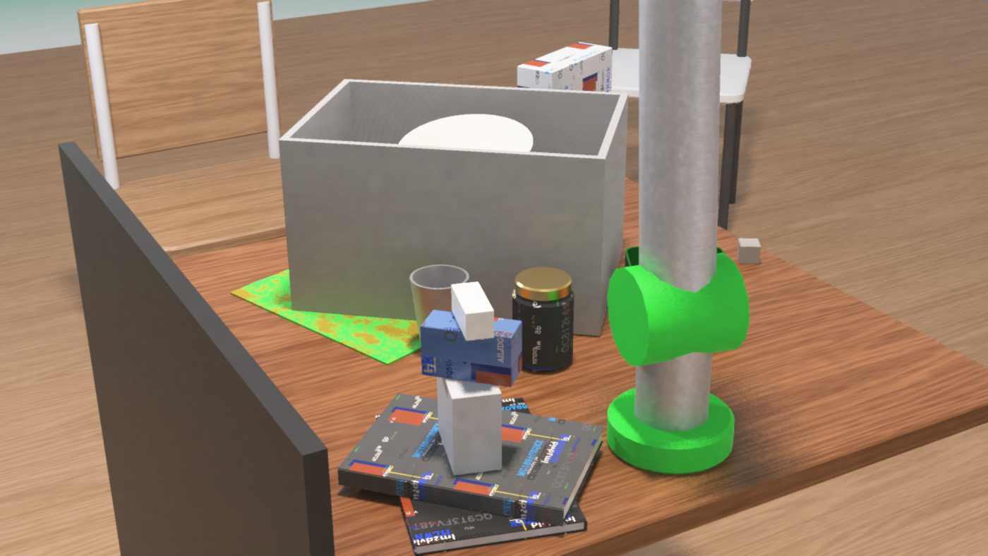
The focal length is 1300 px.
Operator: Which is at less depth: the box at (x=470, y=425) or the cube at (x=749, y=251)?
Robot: box
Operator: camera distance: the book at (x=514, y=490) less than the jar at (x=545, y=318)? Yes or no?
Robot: yes
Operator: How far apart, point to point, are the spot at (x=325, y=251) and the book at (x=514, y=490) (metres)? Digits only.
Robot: 0.48
